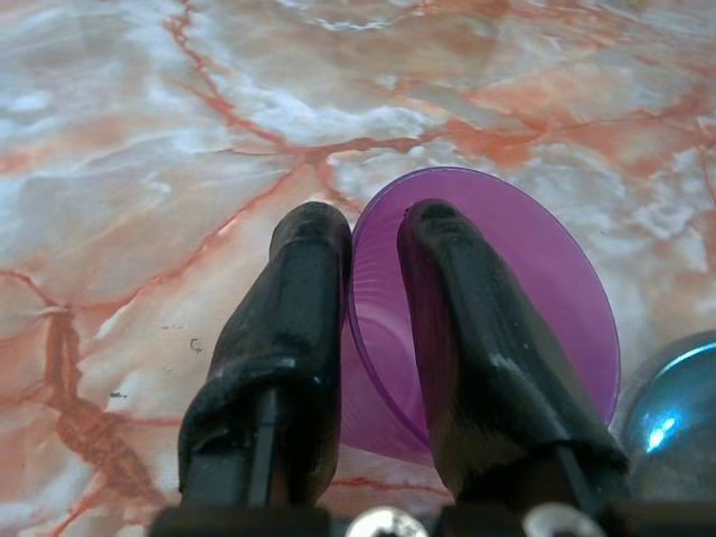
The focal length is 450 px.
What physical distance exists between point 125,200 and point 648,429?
0.812ft

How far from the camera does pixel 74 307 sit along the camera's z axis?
0.184m

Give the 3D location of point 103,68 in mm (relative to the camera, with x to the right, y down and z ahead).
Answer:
(-173, -133, 305)

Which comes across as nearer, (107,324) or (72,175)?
(107,324)

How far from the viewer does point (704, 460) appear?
158mm

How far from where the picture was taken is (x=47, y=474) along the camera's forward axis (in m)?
0.144

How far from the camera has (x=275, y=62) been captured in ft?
1.109

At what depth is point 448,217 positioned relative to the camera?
90mm

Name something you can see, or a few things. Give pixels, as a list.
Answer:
- purple plastic cup [550, 282]

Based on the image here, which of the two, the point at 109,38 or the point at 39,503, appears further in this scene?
the point at 109,38

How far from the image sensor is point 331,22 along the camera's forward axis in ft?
1.307

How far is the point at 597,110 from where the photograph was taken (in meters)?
0.355

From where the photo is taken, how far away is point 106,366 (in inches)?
6.65

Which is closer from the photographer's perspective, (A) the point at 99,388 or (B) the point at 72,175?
(A) the point at 99,388

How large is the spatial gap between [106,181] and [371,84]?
0.638 ft

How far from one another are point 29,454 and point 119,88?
0.232m

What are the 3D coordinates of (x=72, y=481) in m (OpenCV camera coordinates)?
(-0.091, 0.069, 0.143)

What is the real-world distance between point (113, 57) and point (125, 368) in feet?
0.824
